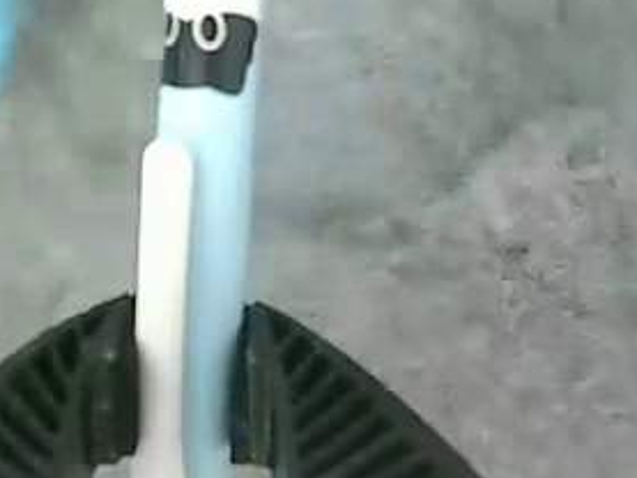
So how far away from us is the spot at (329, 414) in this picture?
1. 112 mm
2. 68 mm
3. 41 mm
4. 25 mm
1. 112 mm
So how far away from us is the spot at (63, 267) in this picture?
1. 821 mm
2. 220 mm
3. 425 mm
2. 220 mm
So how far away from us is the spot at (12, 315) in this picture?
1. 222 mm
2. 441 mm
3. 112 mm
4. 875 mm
1. 222 mm
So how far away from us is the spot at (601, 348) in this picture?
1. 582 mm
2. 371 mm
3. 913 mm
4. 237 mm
4. 237 mm
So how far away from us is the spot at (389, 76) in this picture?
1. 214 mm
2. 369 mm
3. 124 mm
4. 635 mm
1. 214 mm
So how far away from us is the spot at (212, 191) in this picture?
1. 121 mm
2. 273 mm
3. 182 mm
1. 121 mm
